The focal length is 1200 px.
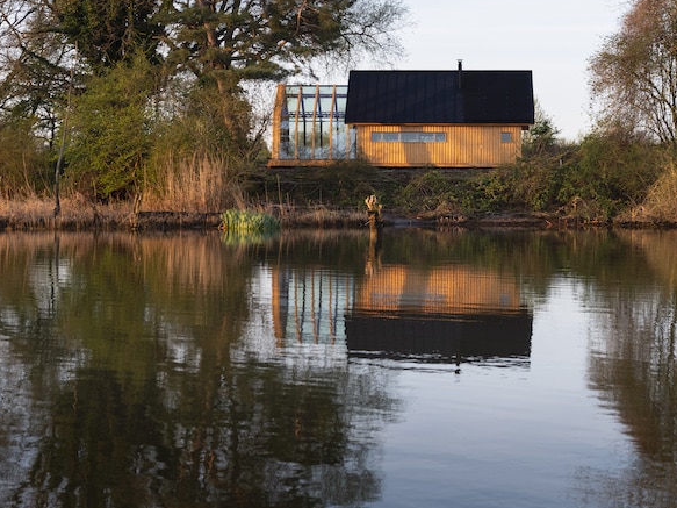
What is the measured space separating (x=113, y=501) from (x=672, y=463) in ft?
9.49

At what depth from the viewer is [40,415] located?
24.4 feet

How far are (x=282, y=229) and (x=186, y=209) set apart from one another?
2566 mm

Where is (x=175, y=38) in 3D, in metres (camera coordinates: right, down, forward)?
(-5.11, -6.77, 37.82)

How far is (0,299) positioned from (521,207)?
24.4 meters

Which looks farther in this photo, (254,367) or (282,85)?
(282,85)

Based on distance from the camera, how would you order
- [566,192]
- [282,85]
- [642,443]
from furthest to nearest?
1. [282,85]
2. [566,192]
3. [642,443]

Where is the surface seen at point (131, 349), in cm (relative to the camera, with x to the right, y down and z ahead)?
(-169, 78, 1005)

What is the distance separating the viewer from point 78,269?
59.2ft

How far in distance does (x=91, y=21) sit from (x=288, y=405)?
1233 inches

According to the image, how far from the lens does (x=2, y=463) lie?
6.34 m

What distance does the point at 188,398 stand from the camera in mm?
7974

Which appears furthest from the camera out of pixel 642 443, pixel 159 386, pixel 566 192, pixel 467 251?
pixel 566 192

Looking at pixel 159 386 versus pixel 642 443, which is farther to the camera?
pixel 159 386

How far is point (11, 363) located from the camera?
30.5ft

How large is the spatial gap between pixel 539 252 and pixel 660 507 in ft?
60.3

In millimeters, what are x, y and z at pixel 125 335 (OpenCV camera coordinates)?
(-1886, 717, 10884)

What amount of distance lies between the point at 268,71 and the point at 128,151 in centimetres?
720

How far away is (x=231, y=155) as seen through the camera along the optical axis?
106 ft

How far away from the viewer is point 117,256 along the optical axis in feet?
68.6

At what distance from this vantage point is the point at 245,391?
828cm

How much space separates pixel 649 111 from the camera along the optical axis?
35608 mm

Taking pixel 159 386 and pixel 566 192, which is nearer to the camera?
pixel 159 386
